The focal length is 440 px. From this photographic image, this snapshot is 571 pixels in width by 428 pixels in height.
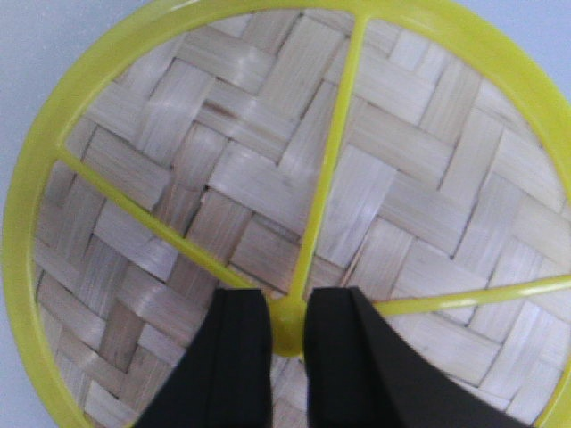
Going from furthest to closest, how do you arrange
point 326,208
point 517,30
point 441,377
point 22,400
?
point 22,400 → point 517,30 → point 326,208 → point 441,377

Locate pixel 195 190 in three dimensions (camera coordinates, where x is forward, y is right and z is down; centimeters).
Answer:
(14.1, -2.8, -0.4)

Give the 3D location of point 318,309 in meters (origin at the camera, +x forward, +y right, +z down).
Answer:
(0.105, 0.009, 0.025)

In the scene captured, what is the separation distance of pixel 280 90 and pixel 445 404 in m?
0.10

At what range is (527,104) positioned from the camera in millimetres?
143

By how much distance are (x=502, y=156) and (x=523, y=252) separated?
0.03 m

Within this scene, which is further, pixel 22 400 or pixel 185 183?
pixel 22 400

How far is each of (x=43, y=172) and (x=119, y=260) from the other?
4.3 centimetres

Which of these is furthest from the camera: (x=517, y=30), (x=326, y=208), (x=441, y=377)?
(x=517, y=30)

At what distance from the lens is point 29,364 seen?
0.17 meters

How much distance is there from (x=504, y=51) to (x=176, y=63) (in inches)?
4.19

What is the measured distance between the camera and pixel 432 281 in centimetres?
13.8

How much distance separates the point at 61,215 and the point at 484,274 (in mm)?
145

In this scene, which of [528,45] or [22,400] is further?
[22,400]

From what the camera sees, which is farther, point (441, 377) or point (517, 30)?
point (517, 30)

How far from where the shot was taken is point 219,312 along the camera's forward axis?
0.10 m

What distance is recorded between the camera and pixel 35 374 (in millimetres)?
169

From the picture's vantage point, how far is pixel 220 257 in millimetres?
139

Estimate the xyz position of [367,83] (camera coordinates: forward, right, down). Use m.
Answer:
(0.139, 0.027, -0.038)

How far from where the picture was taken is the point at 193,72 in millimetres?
145

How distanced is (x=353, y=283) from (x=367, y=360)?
0.167 feet

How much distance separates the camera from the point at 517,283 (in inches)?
5.65

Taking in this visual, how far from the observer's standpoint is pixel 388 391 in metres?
0.07
